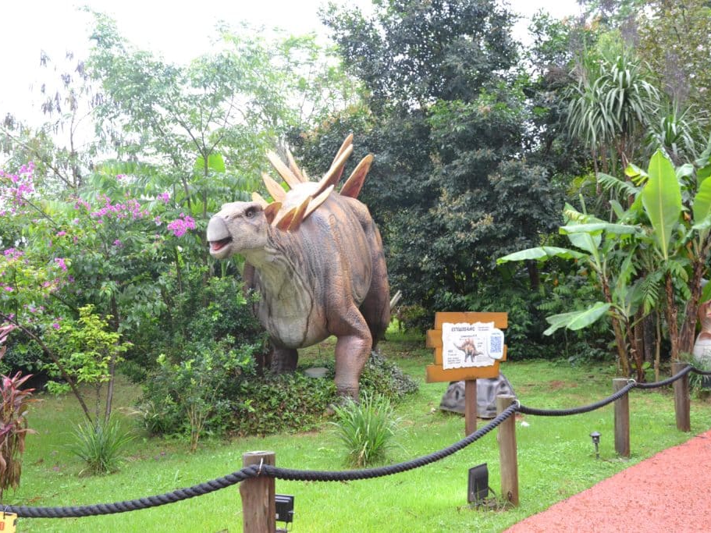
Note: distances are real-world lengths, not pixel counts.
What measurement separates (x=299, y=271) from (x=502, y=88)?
7679mm

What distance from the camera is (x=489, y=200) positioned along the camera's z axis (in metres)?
13.3

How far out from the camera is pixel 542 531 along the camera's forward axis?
406 cm

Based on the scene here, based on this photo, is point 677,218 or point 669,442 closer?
point 669,442

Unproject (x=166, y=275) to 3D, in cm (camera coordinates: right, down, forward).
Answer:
(-208, 10, 747)

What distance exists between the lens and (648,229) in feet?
30.1

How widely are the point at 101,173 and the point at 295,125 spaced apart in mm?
7886

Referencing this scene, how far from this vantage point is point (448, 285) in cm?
1513

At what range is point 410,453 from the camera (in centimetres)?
604

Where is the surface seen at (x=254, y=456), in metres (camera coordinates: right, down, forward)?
(-0.42, 0.79, 2.82)

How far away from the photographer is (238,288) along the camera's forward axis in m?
7.51

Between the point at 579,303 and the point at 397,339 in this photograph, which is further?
the point at 397,339

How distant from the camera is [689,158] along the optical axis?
35.2 feet

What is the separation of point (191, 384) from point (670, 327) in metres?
6.32

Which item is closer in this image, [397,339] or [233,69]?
[233,69]

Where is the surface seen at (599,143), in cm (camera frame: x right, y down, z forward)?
(383, -193, 1065)

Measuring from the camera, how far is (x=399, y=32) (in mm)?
13996

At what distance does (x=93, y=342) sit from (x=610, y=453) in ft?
15.8

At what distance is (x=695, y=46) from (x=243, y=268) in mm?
8502

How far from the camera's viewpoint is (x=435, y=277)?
580 inches

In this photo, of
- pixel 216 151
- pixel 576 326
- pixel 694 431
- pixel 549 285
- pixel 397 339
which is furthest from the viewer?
pixel 397 339

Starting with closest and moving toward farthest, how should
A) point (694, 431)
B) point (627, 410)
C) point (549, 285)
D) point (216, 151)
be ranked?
1. point (627, 410)
2. point (694, 431)
3. point (216, 151)
4. point (549, 285)

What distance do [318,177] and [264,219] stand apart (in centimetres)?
856
